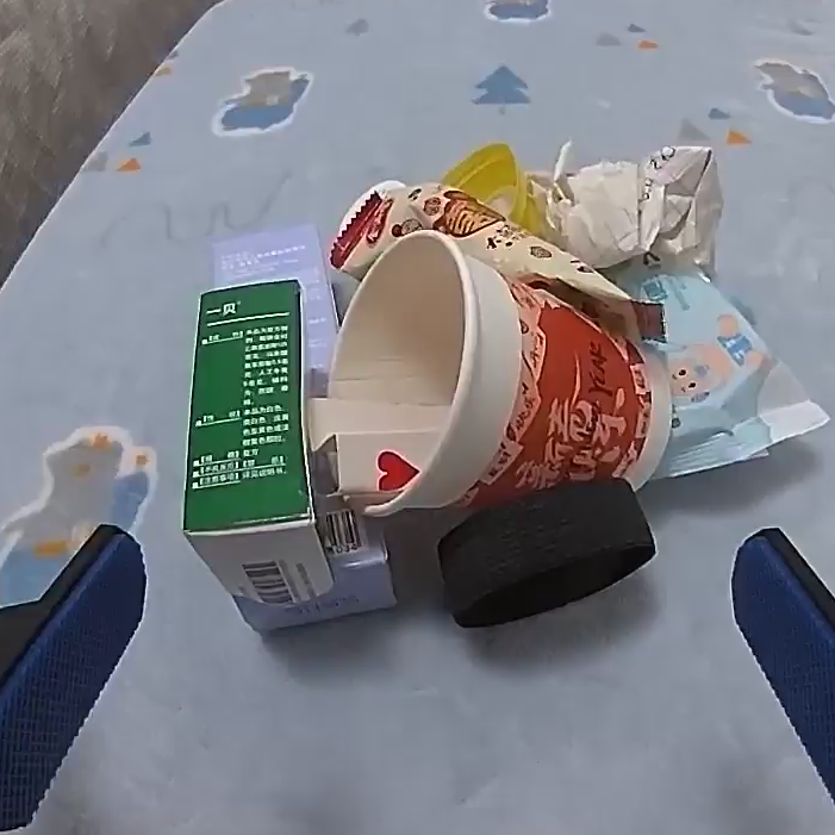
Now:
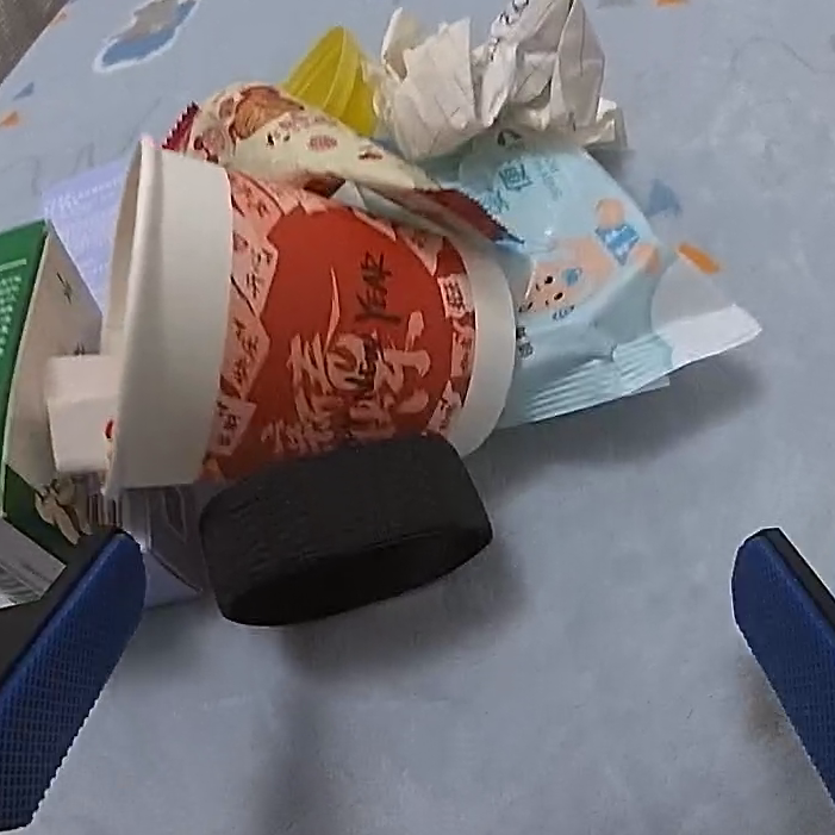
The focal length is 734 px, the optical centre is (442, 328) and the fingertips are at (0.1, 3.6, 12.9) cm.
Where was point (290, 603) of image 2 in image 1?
[502, 607]
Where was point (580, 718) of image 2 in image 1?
[701, 693]
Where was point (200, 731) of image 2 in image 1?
[394, 716]
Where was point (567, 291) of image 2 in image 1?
[699, 381]
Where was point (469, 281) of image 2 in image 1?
[646, 369]
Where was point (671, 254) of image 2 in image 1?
[772, 359]
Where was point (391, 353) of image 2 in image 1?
[605, 417]
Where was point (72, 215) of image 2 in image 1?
[255, 271]
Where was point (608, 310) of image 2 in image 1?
[732, 397]
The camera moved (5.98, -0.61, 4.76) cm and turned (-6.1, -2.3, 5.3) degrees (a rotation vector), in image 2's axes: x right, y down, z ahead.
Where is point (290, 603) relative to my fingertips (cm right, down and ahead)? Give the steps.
Match in image 1: (502, 607)
Lens distortion: large, but it mostly cancels out here
Corrected for the turn = (502, 607) rotated by (6.1, 2.3, -5.3) degrees = (551, 514)
Shift in x = 551 - 290 = 261 px
Pixels from centre = 551 - 442 = 109 px
Depth = (focal length * move right - pixels from centre * move ahead) / shift = (734 * 5.98 - 109 * 4.76) / 261 = (4389.32 - 518.84) / 261 = 3870.48 / 261 = 14.8 cm
Right of the camera ≈ -3.3 cm
Down from the camera ≈ 5.9 cm
Offset = (right, down, depth) - fingertips = (-3.3, 5.9, 14.8) - (0.1, 3.6, 12.9) = (-3.4, 2.3, 1.9) cm
Between the fingers? no
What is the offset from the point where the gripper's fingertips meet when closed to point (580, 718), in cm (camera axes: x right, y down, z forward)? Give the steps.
Match in image 1: (701, 693)
Lens distortion: too large to triangulate
Estimated depth ≈ 13.7 cm
Right of the camera ≈ 2.9 cm
Down from the camera ≈ 8.2 cm
Offset = (right, down, depth) - fingertips = (2.9, 8.2, 13.7) - (0.1, 3.6, 12.9) = (2.8, 4.6, 0.8) cm
Between the fingers? no
